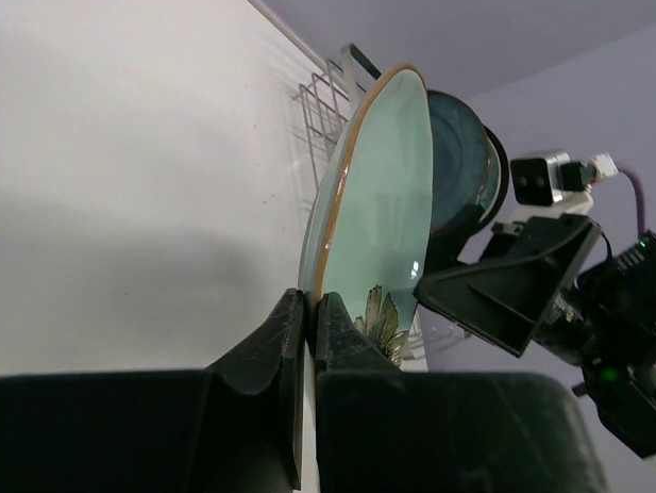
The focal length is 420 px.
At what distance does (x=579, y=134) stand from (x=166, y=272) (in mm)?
784

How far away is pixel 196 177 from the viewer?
38.7cm

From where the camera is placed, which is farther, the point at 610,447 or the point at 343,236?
the point at 610,447

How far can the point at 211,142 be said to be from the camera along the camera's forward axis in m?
0.417

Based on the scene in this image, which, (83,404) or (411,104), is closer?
(83,404)

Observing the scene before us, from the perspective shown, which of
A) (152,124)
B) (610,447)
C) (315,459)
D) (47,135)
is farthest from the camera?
(610,447)

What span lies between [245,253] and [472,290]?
242 mm

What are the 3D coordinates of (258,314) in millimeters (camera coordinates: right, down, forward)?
(-69, 68, 414)

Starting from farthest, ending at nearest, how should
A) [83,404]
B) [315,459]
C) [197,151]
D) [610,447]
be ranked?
[610,447] > [197,151] > [315,459] > [83,404]

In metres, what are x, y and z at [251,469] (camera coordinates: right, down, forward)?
(-0.010, 0.028, 0.052)

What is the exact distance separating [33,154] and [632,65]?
0.925 metres

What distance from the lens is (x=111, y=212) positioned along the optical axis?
0.995 feet

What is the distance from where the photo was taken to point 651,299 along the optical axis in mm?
282

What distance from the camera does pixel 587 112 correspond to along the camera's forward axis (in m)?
0.774

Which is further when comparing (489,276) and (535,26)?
(535,26)

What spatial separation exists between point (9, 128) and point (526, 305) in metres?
0.339

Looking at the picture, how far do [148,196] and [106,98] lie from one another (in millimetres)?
81

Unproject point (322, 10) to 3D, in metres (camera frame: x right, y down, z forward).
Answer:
(-0.008, -0.357, 0.627)

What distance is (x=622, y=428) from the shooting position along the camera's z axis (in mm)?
294

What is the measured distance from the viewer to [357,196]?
0.182m

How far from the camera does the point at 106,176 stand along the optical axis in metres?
0.307

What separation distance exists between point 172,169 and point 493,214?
477 millimetres

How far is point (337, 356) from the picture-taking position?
85 millimetres
